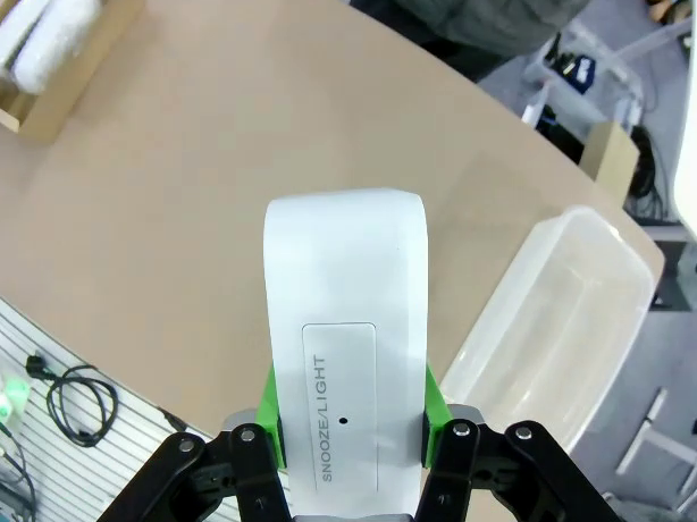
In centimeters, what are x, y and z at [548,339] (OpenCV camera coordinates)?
(30.1, 11.8, 56.6)

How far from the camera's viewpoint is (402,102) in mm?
514

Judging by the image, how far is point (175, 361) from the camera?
49.5 centimetres

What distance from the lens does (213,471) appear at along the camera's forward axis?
96 millimetres

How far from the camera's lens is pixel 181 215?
48.5 cm

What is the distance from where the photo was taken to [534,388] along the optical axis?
56.8cm

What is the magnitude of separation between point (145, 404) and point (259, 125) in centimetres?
49.5

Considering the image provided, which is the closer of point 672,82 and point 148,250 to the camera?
point 148,250

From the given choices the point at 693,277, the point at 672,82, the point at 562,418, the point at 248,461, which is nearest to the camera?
the point at 248,461

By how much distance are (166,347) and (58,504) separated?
0.557 m

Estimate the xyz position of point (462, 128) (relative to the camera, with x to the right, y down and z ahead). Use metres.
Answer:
(0.154, -0.179, 0.528)

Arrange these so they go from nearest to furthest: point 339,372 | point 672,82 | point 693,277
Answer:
point 339,372, point 693,277, point 672,82

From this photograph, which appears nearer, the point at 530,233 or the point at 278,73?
the point at 278,73

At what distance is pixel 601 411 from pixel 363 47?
135.1cm

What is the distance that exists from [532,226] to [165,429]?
0.679 meters

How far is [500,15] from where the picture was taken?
0.525 metres

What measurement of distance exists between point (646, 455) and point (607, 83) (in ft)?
6.729

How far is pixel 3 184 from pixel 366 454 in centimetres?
62.1

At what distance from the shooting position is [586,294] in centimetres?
57.2

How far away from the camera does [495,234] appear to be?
0.543 metres

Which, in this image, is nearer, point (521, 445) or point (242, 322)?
point (521, 445)

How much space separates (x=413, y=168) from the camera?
0.522 meters

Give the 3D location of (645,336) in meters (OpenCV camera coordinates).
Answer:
(1.511, 0.377, 1.701)
